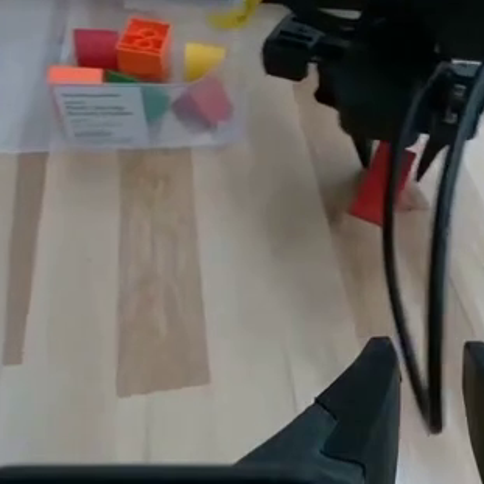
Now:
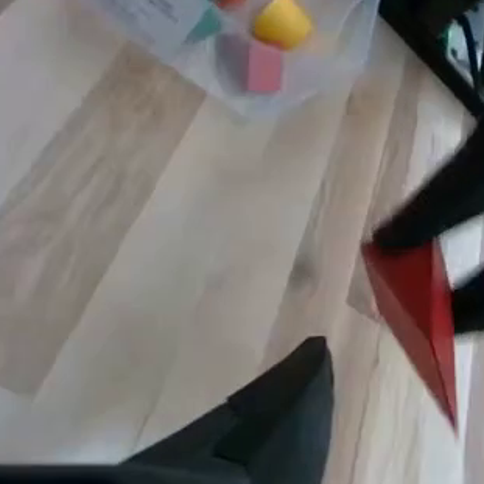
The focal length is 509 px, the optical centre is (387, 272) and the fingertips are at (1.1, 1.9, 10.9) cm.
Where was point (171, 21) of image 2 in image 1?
[130, 116]
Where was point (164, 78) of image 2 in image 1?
[155, 157]
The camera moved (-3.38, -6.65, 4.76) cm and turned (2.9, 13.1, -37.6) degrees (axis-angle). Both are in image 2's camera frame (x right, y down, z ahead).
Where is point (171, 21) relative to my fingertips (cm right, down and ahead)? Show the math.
Match in image 1: (130, 116)
Lens distortion: small
Corrected for the turn = (130, 116) rotated by (-2.9, -13.1, 37.6) degrees = (146, -50)
Disparity in y = -50 - 21 = -71 px
Pixels from centre = -50 - 272 = -322 px
Depth = (focal length * move down - pixels from centre * move ahead) / disparity = (509 * (-6.65) - (-322) * 4.76) / (-71) = (-3384.85 - (-1532.72)) / (-71) = -1852.13 / (-71) = 26.1 cm
Right of the camera: about -11.2 cm
Down from the camera: about -13.1 cm
Offset = (right, down, depth) - fingertips = (-11.2, -13.1, 26.1) - (1.1, 1.9, 10.9) = (-12.3, -15.0, 15.2) cm
Is that point where the fingertips would close? no
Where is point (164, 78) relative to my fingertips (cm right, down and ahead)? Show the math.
Match in image 1: (155, 157)
Lens distortion: small
Corrected for the turn = (155, 157) rotated by (-2.9, -13.1, 37.6) degrees = (141, 3)
Disparity in y = 3 - 78 = -75 px
Pixels from centre = 3 - 272 = -269 px
Depth = (focal length * move down - pixels from centre * move ahead) / disparity = (509 * (-6.65) - (-269) * 4.76) / (-75) = (-3384.85 - (-1280.44)) / (-75) = -2104.41 / (-75) = 28.1 cm
Right of the camera: about -12.4 cm
Down from the camera: about -10.8 cm
Offset = (right, down, depth) - fingertips = (-12.4, -10.8, 28.1) - (1.1, 1.9, 10.9) = (-13.5, -12.7, 17.2) cm
Is that point where the fingertips would close? no
